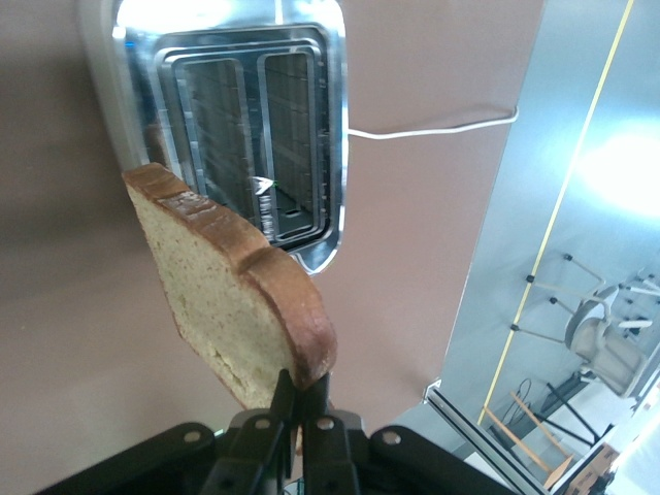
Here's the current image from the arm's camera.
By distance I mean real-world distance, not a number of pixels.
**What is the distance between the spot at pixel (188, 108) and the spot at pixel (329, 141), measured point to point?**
approximately 4.4 in

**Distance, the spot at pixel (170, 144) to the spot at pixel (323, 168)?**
approximately 4.8 in

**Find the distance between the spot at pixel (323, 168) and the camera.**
approximately 12.9 in

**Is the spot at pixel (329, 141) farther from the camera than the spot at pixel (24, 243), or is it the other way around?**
the spot at pixel (24, 243)

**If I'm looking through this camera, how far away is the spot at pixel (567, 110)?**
approximately 93.3 in

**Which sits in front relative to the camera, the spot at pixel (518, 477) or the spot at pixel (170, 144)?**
the spot at pixel (170, 144)

